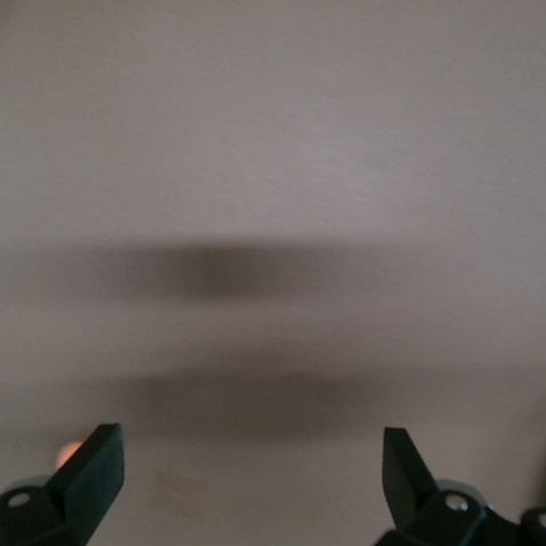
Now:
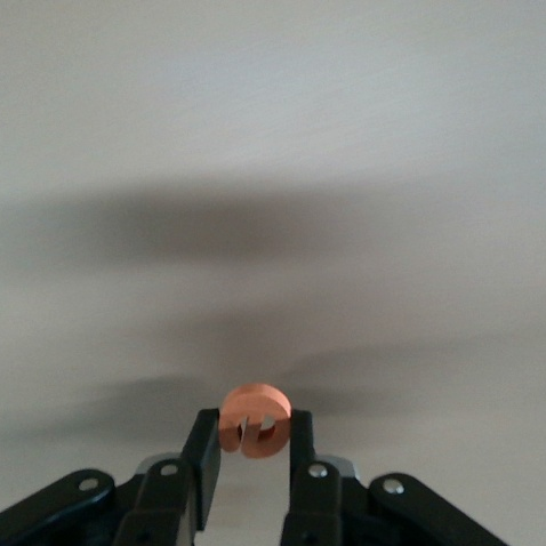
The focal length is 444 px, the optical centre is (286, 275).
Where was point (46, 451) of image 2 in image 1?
[45, 435]
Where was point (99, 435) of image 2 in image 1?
[88, 427]
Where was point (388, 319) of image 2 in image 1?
[318, 363]
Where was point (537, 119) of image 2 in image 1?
[436, 230]
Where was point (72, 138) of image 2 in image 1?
[104, 206]
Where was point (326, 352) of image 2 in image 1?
[268, 382]
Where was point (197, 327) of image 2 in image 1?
[174, 351]
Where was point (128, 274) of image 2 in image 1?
[129, 306]
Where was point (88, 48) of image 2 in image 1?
[125, 148]
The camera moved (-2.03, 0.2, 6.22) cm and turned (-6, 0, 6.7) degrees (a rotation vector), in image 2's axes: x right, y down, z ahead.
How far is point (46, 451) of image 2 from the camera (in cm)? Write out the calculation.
In image 1: (45, 435)
Lens distortion: small
Corrected for the turn = (45, 435) rotated by (6, 0, -6.7) degrees = (70, 410)
Disparity in y = 410 - 451 = -41 px
Pixels from centre = 410 - 275 = 135 px
Depth = (focal length * move down - pixels from centre * move ahead) / disparity = (444 * 0.2 - 135 * 6.22) / (-41) = (88.8 - 839.7) / (-41) = -750.9 / (-41) = 18.3 cm
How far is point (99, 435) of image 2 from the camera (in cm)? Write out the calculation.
In image 1: (88, 427)
Lens distortion: small
Corrected for the turn = (88, 427) rotated by (6, 0, -6.7) degrees = (110, 398)
Disparity in y = 398 - 435 = -37 px
Pixels from centre = 398 - 275 = 123 px
Depth = (focal length * move down - pixels from centre * move ahead) / disparity = (444 * 0.2 - 123 * 6.22) / (-37) = (88.8 - 765.06) / (-37) = -676.26 / (-37) = 18.3 cm
